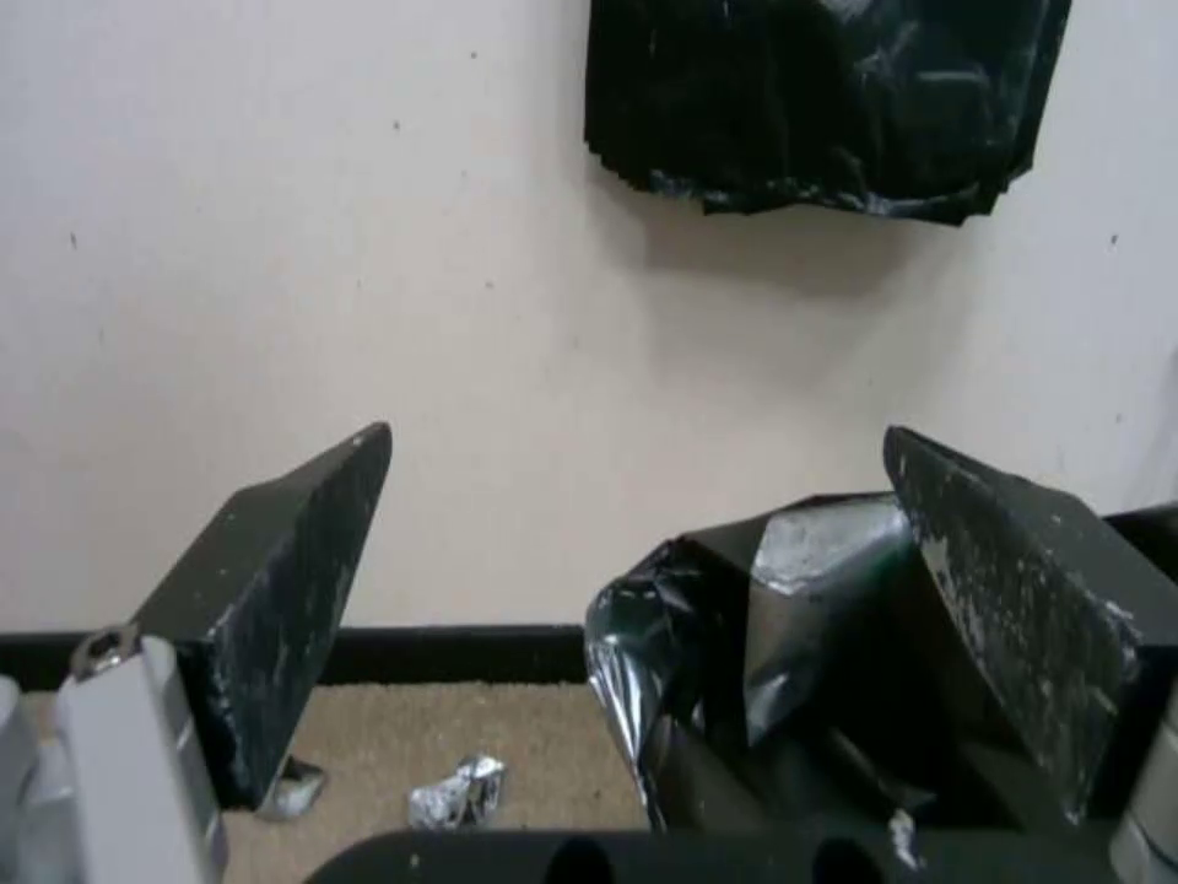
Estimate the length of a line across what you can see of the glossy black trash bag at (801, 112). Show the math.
Real size ≈ 33.0 cm
Edges: (585, 112), (1042, 112)
Size in pixels = 1042 − 585 = 457 px
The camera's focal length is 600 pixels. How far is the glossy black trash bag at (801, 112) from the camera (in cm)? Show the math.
Distance from the camera = focal length × real size / size in pixels = 600 × 33.0 / 457 = 43.3 cm
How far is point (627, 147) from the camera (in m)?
0.453
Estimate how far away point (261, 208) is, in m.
0.486
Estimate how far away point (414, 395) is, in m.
0.551
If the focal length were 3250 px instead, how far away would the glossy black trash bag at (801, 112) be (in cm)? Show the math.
Distance from the camera = focal length × real size / size in pixels = 3250 × 33.0 / 457 = 234.7 cm
